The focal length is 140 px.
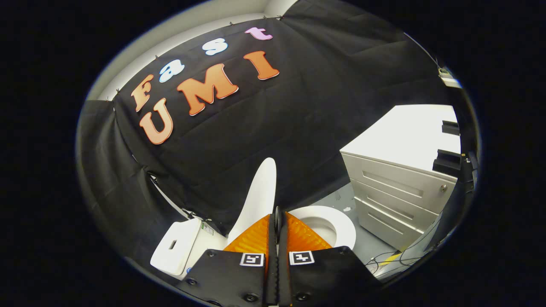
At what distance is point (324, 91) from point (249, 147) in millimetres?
841

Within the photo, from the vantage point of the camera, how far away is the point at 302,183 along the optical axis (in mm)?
1279

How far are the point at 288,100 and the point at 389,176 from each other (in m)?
0.923

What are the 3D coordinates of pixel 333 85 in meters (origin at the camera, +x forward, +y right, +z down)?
(1.002, 0.512, -0.732)

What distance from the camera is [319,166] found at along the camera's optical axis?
48.99 inches

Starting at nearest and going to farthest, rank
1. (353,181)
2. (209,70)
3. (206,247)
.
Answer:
(206,247) → (353,181) → (209,70)

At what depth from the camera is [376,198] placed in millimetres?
407

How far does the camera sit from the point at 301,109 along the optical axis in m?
1.028

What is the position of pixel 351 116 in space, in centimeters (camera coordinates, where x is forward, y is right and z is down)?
(113.2, 72.0, -43.3)

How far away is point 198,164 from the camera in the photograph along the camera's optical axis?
0.996 m

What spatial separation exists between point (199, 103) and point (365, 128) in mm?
1560

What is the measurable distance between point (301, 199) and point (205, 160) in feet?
3.382

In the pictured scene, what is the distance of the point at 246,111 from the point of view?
947mm

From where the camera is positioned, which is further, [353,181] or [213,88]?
[213,88]

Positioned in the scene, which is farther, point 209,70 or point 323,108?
point 323,108

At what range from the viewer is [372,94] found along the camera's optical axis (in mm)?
1102

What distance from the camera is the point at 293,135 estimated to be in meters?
1.088
